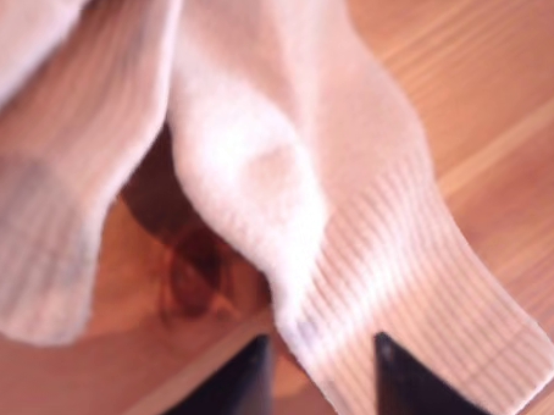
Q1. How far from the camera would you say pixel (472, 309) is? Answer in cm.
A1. 17.5 cm

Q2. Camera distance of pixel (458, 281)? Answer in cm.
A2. 17.5 cm

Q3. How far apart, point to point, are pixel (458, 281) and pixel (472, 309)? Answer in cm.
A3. 1.0 cm

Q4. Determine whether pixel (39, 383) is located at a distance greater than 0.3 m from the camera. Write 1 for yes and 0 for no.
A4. 0

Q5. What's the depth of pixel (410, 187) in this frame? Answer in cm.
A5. 16.5 cm

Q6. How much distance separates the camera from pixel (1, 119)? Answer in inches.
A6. 5.4 in

